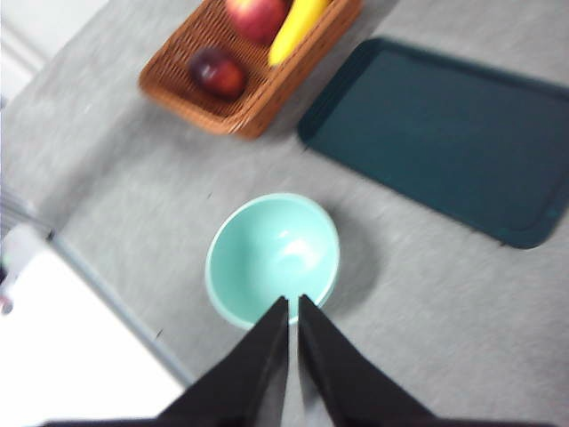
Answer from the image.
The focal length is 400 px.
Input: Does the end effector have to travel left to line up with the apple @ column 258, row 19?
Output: Yes
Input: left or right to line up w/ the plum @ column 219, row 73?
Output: Left
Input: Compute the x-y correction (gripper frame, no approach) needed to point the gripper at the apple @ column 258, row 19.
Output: Left by 4.0 centimetres; up by 11.4 centimetres
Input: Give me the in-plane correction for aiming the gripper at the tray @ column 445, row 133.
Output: Right by 15.0 centimetres; up by 0.2 centimetres
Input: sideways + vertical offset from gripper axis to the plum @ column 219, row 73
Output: Left by 8.6 centimetres; up by 5.3 centimetres
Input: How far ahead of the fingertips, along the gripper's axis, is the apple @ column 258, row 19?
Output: 43.3 centimetres
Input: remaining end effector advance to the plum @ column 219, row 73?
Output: 40.0 centimetres
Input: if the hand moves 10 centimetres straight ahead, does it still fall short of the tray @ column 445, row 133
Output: Yes
